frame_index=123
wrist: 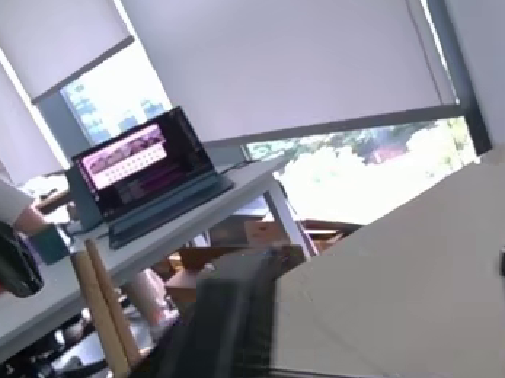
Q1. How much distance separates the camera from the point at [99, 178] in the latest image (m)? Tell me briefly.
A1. I'd estimate 1.403 m.

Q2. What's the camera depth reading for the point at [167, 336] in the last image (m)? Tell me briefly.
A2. Looks like 0.077 m.

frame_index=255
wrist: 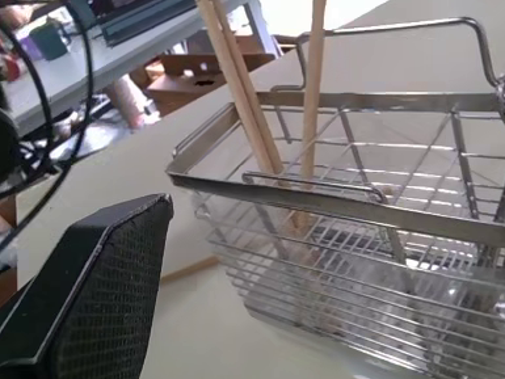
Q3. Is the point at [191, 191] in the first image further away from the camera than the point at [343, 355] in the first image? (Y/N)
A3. Y

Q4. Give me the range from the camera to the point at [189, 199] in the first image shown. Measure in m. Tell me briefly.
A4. Close to 1.339 m.

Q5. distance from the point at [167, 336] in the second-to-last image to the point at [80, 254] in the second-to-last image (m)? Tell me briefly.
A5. The distance is about 0.140 m.

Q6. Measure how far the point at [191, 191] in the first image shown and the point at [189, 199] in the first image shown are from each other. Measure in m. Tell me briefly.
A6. Somewhere around 0.020 m.

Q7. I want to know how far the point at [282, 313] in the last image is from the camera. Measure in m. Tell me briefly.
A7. 0.337 m or so.

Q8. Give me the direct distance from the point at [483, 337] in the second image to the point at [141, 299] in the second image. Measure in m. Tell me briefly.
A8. That's roughly 0.211 m.

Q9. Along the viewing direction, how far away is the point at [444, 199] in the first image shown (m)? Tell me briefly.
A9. That's 0.748 m.

